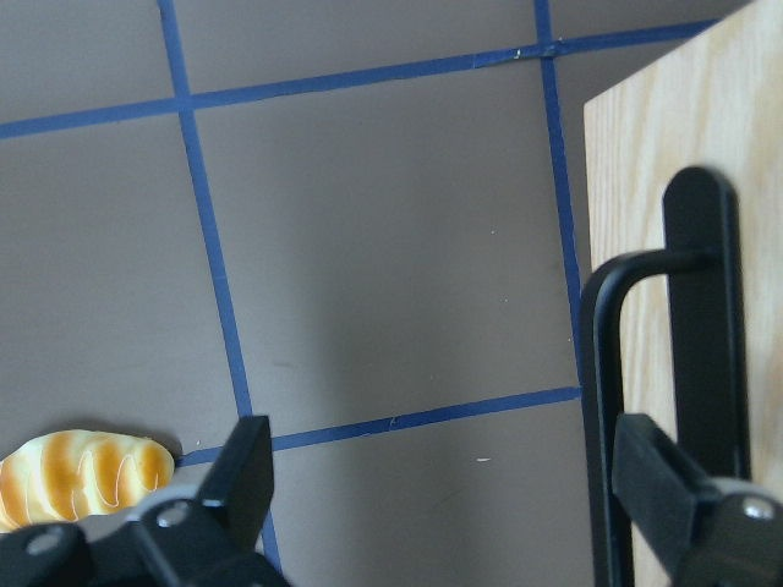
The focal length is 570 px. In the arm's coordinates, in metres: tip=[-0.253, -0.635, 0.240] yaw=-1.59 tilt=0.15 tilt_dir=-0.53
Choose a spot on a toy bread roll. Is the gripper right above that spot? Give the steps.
Toy bread roll: at (69, 476)
Going straight down, the gripper lands at: (401, 322)
Error right in the image ~ -0.213 m
Error up in the image ~ -0.091 m
Image right, in the arm's axes = (cos(yaw), sin(yaw)) = (cos(-1.59), sin(-1.59)) = (-0.019, -1.000)
Image up, in the arm's axes = (-sin(yaw), cos(yaw)) = (1.000, -0.019)
Move = error right * image right + error up * image up = -0.213 * (-0.019, -1.000) + (-0.091) * (1.000, -0.019) = (-0.087, 0.215) m
Target = tip + move = (-0.253, -0.635) + (-0.087, 0.215) = (-0.340, -0.420) m
Length of the move = sqrt((-0.087)**2 + 0.215**2) = 0.232 m
Lined up (within 0.02 m)? 0.232 >= 0.02, so no
